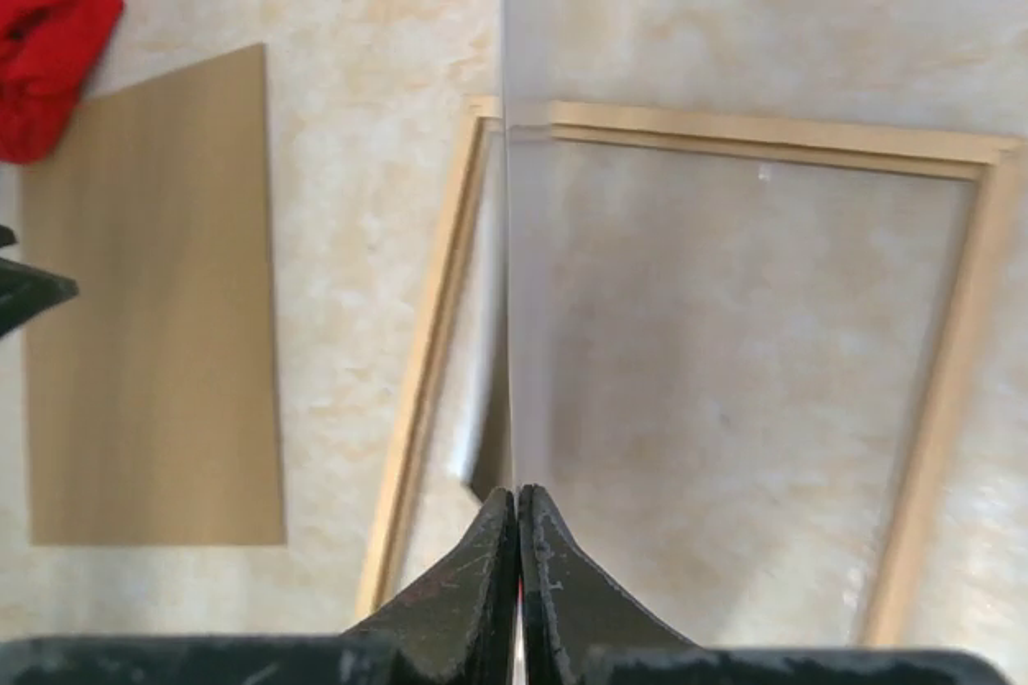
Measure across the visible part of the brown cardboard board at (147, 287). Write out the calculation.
Physical size: about 40.5 cm
Edges: (139, 84), (158, 544)
Size in the image = sqrt((158 - 139)^2 + (544 - 84)^2) = 460 px
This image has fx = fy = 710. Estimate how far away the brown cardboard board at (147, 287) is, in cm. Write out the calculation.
Distance from the camera = focal length * physical size / size in the image = 710 * 40.5 / 460 = 62.5 cm
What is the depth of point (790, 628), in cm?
41.3
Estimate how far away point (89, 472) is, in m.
0.637
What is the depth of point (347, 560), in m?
0.531
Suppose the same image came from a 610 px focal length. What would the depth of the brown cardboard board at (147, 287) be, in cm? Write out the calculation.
Distance from the camera = focal length * physical size / size in the image = 610 * 40.5 / 460 = 53.7 cm
